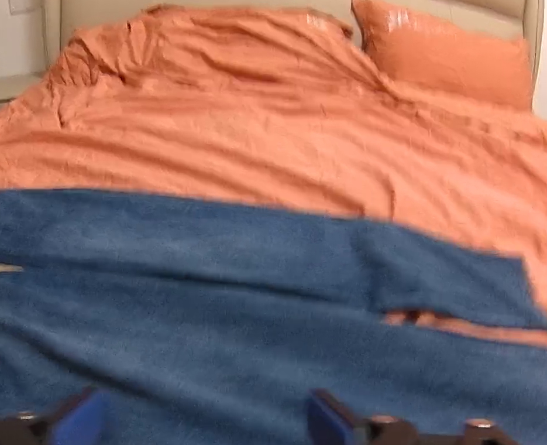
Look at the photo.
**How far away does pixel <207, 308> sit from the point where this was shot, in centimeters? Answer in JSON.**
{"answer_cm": 41.2}

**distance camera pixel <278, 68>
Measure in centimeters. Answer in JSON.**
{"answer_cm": 118.5}

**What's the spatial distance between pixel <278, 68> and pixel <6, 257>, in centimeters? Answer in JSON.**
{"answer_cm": 93.9}

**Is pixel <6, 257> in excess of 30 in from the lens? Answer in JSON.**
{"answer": false}

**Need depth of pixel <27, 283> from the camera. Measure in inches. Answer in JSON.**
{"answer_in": 15.9}

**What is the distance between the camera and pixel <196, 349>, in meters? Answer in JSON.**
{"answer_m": 0.376}

